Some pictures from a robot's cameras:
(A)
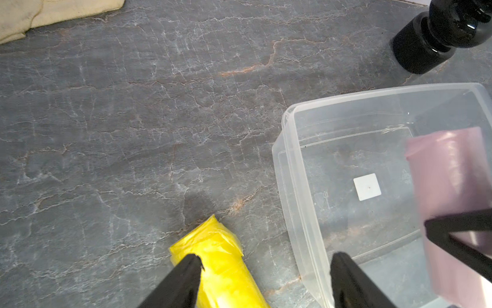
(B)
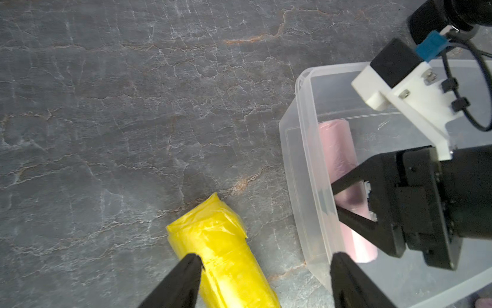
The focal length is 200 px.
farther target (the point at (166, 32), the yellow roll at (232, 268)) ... the point at (166, 32)
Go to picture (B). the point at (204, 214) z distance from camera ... 17 cm
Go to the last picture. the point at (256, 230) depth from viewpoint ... 22 cm
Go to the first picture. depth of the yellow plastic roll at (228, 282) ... 18 cm
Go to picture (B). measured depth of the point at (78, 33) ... 22 cm
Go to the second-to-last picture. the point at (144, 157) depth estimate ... 24 cm
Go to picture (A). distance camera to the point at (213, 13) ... 30 cm
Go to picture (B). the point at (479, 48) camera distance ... 36 cm
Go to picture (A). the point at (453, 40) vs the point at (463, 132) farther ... the point at (453, 40)
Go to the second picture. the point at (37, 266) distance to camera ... 18 cm
